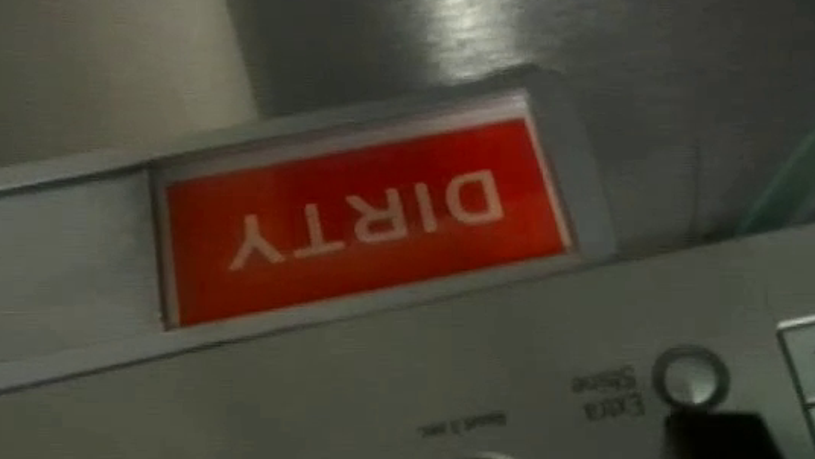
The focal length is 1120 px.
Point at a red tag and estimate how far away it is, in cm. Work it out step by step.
Position in the image: (402, 212)
Edge pixels: (170, 255), (551, 185)
Size in the image = sqrt((551 - 170)^2 + (255 - 185)^2) = 387 px
Actual size ≈ 7.6 cm
Depth = focal length * actual size / size in the image = 1120 * 7.6 / 387 = 22.0 cm
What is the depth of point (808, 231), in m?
0.208
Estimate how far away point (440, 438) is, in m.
0.192
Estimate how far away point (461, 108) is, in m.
0.233
